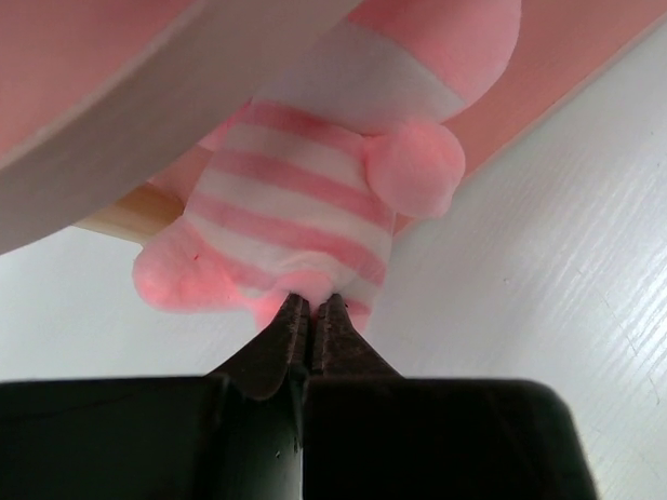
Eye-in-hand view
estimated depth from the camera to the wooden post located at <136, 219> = 18.7 centimeters
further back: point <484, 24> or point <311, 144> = point <311, 144>
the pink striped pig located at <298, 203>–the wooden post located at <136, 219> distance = 8.7 centimeters
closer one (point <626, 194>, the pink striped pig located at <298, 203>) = the pink striped pig located at <298, 203>
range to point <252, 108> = 15.3 centimeters
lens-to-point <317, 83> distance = 13.7 centimeters
